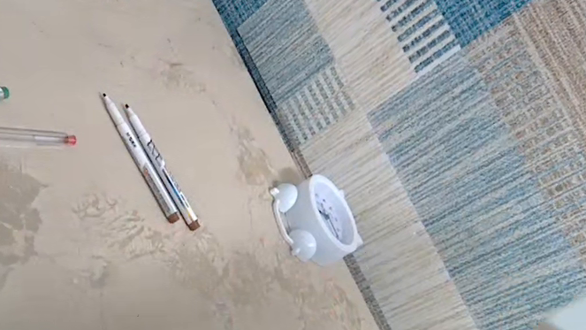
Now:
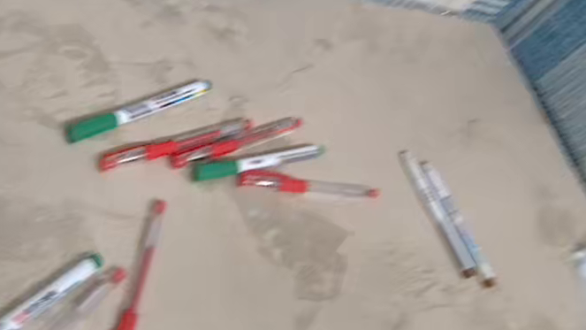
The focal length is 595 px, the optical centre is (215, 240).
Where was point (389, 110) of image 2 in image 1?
[87, 48]
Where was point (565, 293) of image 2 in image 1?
[263, 228]
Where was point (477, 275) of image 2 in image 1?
[182, 219]
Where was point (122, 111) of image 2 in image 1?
out of view
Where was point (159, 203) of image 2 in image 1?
out of view
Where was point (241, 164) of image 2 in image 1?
out of view
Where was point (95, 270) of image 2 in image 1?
out of view
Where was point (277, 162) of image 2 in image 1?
out of view
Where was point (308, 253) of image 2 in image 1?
out of view
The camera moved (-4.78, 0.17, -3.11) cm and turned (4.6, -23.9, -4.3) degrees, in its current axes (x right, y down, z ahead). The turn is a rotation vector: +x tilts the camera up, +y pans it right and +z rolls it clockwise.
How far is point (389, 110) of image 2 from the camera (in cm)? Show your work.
In image 1: (87, 48)
Lens distortion: small, but non-square pixels can throw off triangulation
Estimated depth ≈ 62.4 cm
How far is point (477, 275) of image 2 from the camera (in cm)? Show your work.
In image 1: (182, 219)
Lens distortion: small
Corrected for the turn = (182, 219) rotated by (-4.6, 23.9, 4.3) degrees = (440, 275)
Parallax in x = 440 − 477 = -37 px
Pixels from centre = 440 − 215 = 225 px
Depth = (focal length × move right − pixels from centre × move ahead) ÷ parallax = (595 × (-4.78) − 225 × (-3.11)) ÷ (-37) = (-2844.1 − (-699.75)) ÷ (-37) = -2144.35 ÷ (-37) = 58.0 cm
